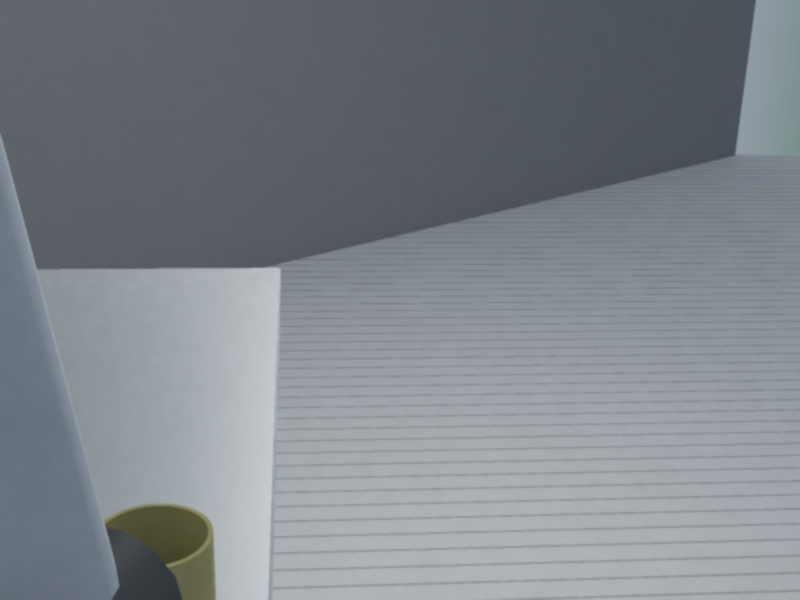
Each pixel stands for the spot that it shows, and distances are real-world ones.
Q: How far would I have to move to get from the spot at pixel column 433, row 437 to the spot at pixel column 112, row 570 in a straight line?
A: 2.23 m
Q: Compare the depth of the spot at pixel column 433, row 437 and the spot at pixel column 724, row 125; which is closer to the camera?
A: the spot at pixel column 433, row 437
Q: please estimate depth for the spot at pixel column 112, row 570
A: 0.50 m
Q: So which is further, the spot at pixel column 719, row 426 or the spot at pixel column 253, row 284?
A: the spot at pixel column 719, row 426
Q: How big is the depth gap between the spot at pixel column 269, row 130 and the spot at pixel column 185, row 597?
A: 2.92 m
